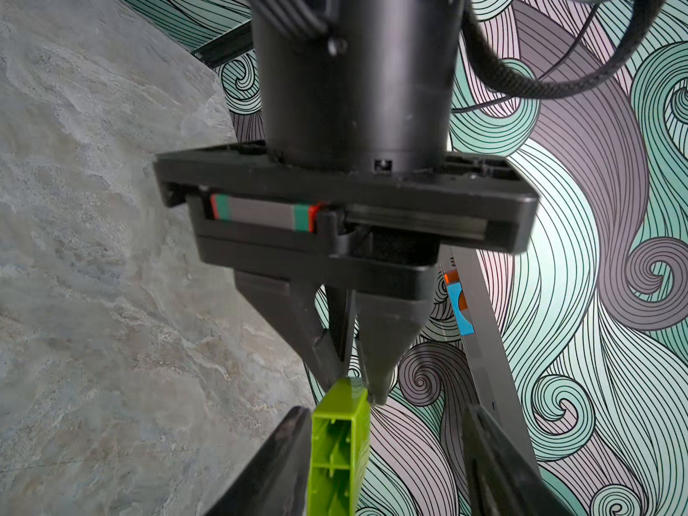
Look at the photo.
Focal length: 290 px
How should the TCP move, along its own three axes, to reach the lime green plastic brick at (339, 457)?
Answer: 16mm to the left, 16mm down and 2mm back
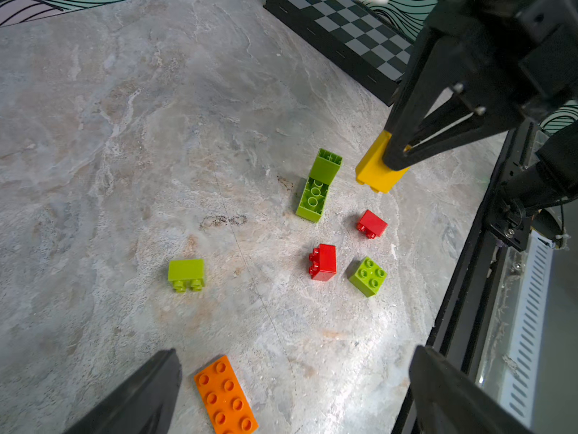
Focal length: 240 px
How should the TCP move, along its own three axes, to reach the orange brick at (232, 418)?
A: 54mm to the left, 150mm up and 54mm forward
B: 54mm to the left, 150mm down and 54mm forward
C: 54mm to the right, 150mm down and 54mm forward
D: 54mm to the right, 150mm up and 54mm forward
Answer: B
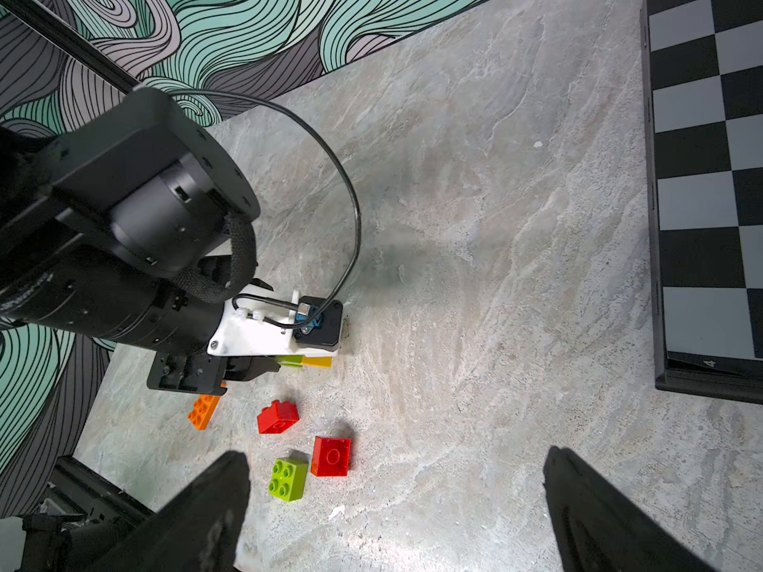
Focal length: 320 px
How should the TCP move, along its own three axes, to reach the small lime green brick at (287, 480)?
A: 109mm to the right, 233mm up and 150mm forward
B: 109mm to the left, 233mm down and 150mm forward
C: 109mm to the left, 233mm up and 150mm forward
D: 109mm to the right, 233mm down and 150mm forward
Answer: B
